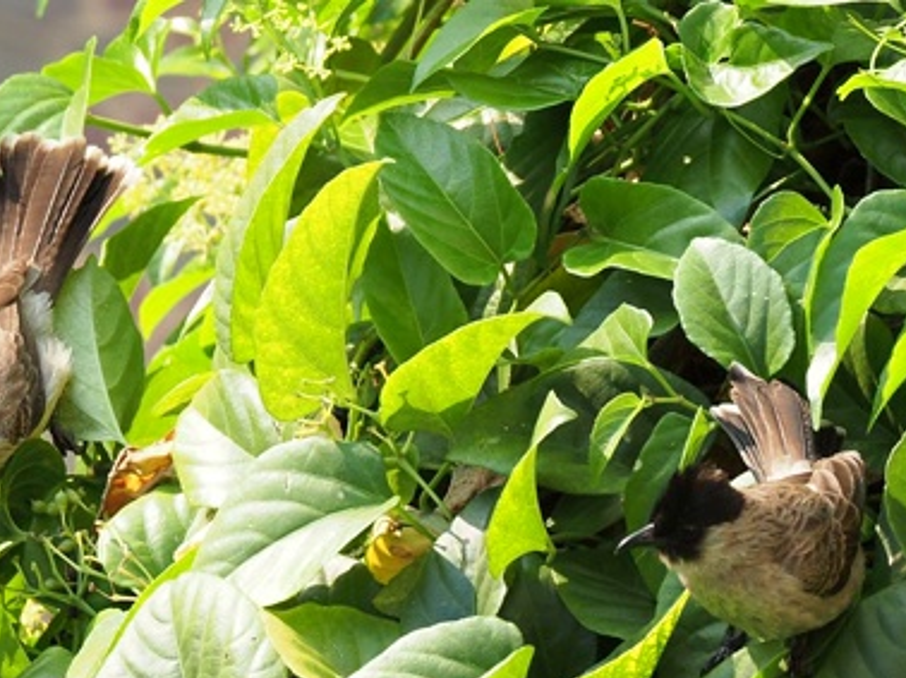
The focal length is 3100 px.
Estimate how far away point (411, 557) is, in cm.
109.6
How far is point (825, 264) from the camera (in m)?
1.062
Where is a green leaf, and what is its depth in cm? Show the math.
Position in the image: (260, 231)
Edge pixels: (221, 346), (324, 99)
Size in pixels = sqrt((324 - 221)**2 + (346 - 99)**2) = 268 px
Actual size ~ 9.8 cm
Distance = focal length * actual size / size in pixels = 3100 * 9.8 / 268 = 113.4 cm
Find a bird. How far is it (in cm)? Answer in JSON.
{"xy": [1, 317], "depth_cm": 158.1}
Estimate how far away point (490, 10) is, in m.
1.146
